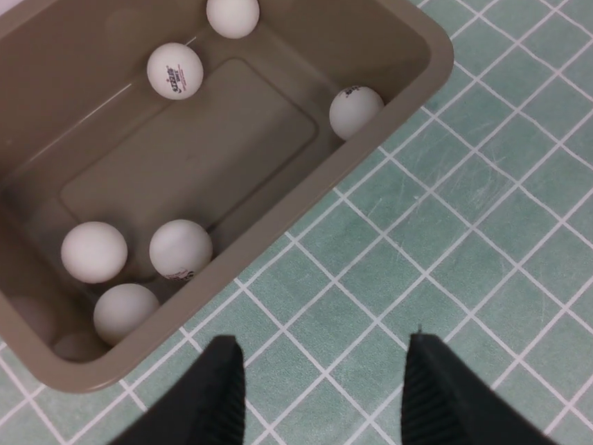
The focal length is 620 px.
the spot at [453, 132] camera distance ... 482 mm
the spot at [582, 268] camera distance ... 432 mm
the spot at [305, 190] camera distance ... 352 mm
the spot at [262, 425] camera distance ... 386 mm
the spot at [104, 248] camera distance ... 401 mm
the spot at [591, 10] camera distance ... 536 mm
